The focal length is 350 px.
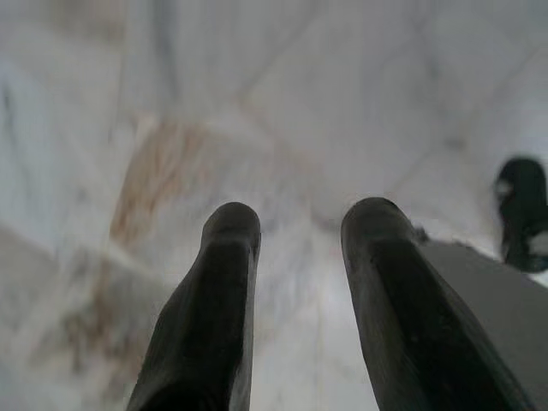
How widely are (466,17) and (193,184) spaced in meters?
0.522

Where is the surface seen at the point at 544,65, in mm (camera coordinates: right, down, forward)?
(411, -215, 523)

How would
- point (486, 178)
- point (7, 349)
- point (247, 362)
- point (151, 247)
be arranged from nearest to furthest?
1. point (247, 362)
2. point (486, 178)
3. point (151, 247)
4. point (7, 349)

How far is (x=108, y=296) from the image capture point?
0.670 meters

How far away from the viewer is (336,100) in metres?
0.572

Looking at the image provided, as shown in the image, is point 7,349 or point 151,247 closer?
point 151,247

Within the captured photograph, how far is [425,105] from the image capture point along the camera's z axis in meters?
0.552

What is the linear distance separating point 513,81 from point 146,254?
2.261 ft

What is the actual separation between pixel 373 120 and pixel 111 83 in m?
0.471

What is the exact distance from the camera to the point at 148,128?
24.43 inches

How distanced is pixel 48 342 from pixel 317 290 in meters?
0.573

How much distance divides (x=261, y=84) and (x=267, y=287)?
357 mm

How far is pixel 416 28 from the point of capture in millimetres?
542

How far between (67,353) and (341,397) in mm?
561

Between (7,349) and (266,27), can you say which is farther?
(7,349)

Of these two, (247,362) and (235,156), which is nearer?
(247,362)

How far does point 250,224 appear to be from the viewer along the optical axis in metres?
0.095

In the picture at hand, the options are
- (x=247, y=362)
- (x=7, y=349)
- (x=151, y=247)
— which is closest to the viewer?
(x=247, y=362)

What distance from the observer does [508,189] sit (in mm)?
546

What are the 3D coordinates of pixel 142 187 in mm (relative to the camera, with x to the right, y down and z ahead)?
(-248, -34, 635)

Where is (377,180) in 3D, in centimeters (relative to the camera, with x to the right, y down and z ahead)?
(16.9, -4.2, 57.7)

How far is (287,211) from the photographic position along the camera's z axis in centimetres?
60.4

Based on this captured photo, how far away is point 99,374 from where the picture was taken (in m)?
0.699
